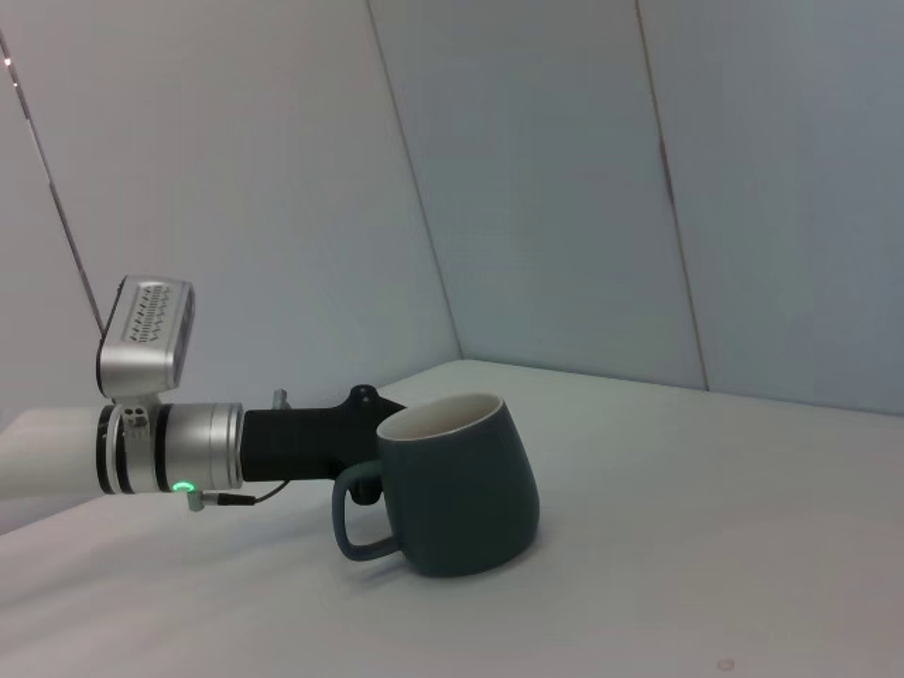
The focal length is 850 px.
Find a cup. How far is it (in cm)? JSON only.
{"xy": [455, 488], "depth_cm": 49.4}
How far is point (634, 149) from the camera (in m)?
0.690
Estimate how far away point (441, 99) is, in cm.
90.3
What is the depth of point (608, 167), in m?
0.722
